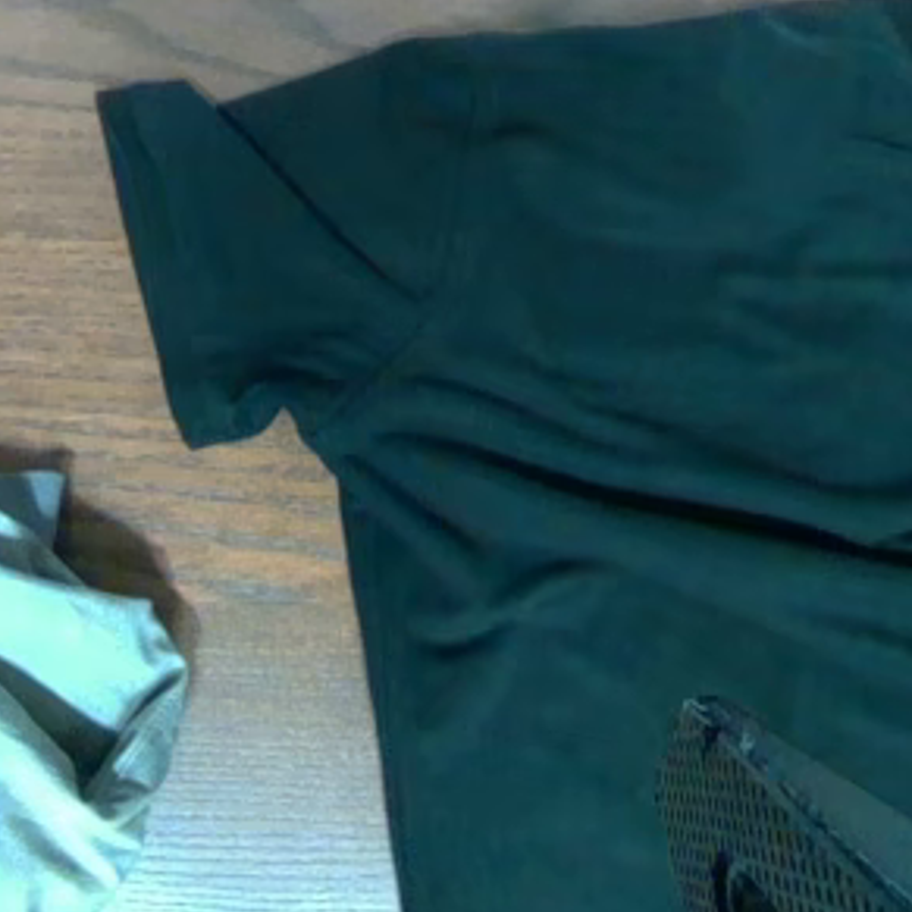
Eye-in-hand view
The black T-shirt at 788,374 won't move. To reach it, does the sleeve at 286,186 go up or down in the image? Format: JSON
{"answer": "down"}
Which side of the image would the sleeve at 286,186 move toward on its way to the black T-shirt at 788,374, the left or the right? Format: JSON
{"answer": "right"}
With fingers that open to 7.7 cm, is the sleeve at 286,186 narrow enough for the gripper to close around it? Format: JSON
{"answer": false}
